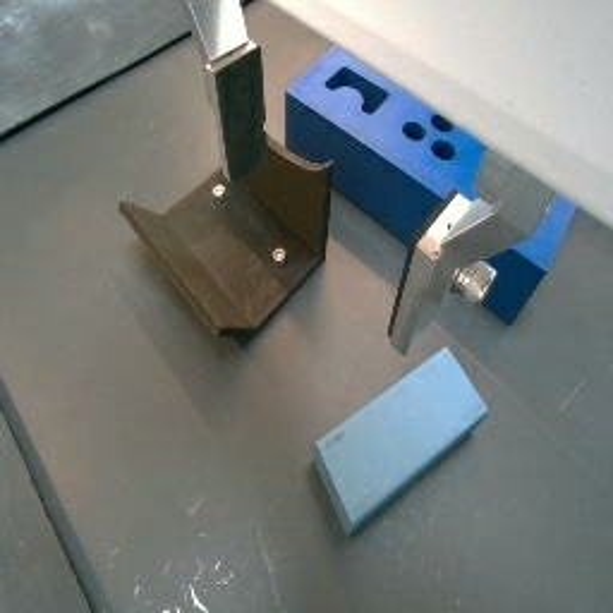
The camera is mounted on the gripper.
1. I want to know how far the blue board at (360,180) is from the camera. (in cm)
31.2 cm
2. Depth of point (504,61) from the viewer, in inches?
2.4 in
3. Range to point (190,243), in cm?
30.2 cm
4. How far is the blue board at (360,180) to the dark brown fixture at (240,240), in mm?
106 mm
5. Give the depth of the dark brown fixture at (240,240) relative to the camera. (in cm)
30.3 cm
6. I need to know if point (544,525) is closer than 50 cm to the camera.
Yep
